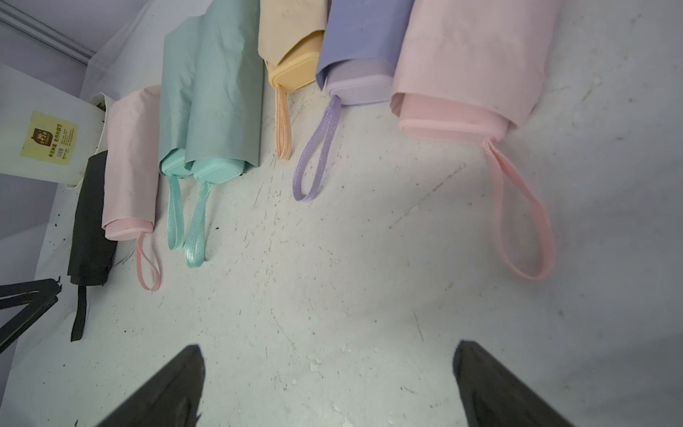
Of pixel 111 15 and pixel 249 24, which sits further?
pixel 111 15

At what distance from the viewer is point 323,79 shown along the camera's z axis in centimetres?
17.9

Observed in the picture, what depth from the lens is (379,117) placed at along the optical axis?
0.622 ft

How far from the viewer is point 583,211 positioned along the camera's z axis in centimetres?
12.8

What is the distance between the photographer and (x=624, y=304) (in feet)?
0.38

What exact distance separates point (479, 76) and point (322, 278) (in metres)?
0.14

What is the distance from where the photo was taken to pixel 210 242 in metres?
0.26

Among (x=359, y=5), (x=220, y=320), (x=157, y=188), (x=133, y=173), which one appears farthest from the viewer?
(x=157, y=188)

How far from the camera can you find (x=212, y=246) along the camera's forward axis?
0.25 m

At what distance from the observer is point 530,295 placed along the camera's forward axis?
13.1cm

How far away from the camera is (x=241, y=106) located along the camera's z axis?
23.2 centimetres

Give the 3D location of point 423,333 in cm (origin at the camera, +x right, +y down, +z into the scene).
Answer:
(4.4, 6.0, 15.0)

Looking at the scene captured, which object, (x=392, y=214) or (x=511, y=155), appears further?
(x=392, y=214)

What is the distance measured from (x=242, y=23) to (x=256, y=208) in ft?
0.53

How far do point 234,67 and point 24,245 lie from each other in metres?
0.65

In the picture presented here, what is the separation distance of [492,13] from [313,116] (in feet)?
0.44

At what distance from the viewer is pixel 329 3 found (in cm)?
18.9

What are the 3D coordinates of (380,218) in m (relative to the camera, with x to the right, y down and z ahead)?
(0.024, 0.003, 0.175)

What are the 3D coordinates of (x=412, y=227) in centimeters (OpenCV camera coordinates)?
(4.2, 0.8, 16.4)

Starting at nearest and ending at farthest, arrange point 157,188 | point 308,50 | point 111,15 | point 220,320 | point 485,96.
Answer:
point 485,96 < point 308,50 < point 220,320 < point 157,188 < point 111,15

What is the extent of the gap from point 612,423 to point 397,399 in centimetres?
8.6

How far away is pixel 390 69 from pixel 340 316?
0.15 m

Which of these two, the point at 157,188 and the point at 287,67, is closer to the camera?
the point at 287,67
